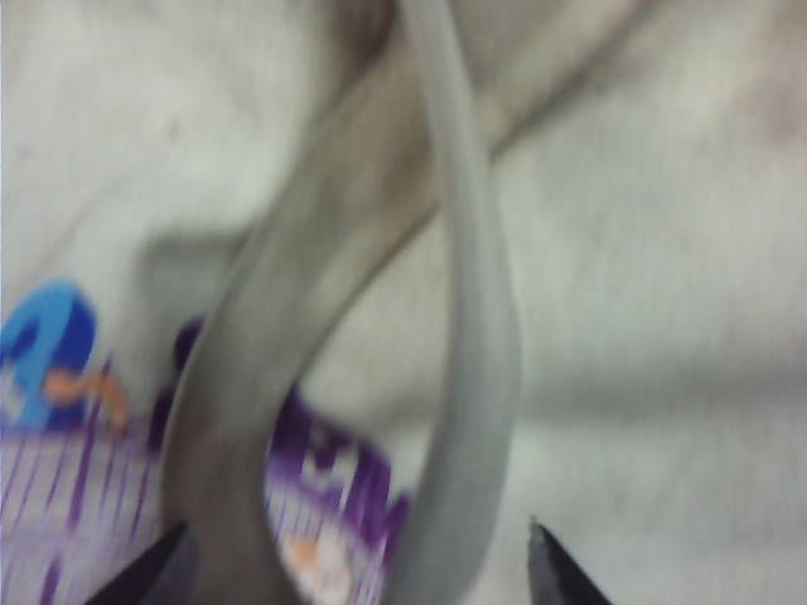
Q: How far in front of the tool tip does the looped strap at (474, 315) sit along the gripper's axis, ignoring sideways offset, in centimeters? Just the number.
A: 6
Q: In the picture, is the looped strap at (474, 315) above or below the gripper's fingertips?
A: above
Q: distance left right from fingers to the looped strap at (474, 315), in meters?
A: 0.02 right
